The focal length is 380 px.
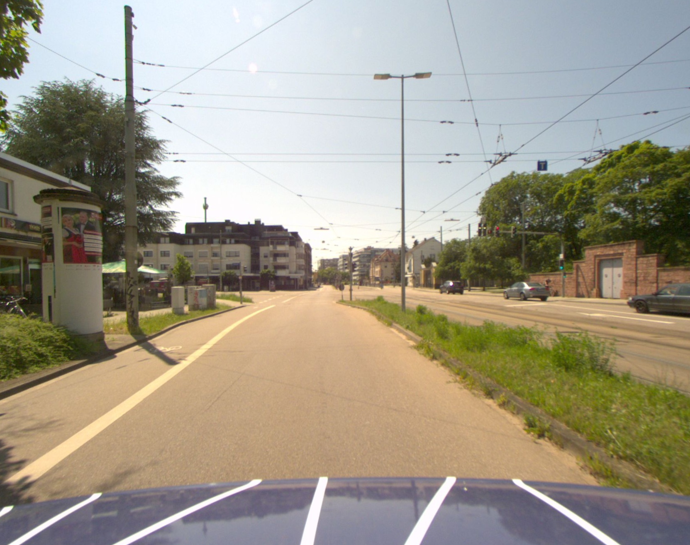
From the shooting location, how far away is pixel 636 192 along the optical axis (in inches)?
1285

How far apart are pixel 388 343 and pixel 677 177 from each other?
31605 mm

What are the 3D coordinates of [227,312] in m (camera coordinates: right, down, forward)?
(-7.39, 2.51, 22.97)

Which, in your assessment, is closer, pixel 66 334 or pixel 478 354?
pixel 478 354

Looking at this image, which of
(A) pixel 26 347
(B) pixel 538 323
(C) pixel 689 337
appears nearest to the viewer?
(A) pixel 26 347

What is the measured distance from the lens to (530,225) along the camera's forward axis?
42.0 meters

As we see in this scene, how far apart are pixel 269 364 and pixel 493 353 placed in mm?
4573

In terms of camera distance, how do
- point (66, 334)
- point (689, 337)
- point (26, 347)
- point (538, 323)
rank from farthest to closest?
point (538, 323) → point (689, 337) → point (66, 334) → point (26, 347)

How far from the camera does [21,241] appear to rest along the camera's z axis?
1533 centimetres

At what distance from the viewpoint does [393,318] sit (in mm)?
14930

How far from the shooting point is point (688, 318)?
1613 centimetres

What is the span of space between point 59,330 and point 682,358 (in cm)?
1452

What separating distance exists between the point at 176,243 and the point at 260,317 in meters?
65.4

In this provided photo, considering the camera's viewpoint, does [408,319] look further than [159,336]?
Yes

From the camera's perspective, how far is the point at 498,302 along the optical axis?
2788 centimetres

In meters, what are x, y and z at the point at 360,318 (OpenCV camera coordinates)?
(0.64, 2.16, 17.52)

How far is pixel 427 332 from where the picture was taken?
10.6 meters

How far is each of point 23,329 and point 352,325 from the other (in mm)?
10124

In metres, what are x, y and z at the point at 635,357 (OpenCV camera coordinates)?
(6.21, 1.85, 8.44)

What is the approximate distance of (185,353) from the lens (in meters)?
9.58

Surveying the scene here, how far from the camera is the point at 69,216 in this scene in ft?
31.0

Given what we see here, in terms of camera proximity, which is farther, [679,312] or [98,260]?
[679,312]

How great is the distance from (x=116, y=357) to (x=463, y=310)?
17990 millimetres
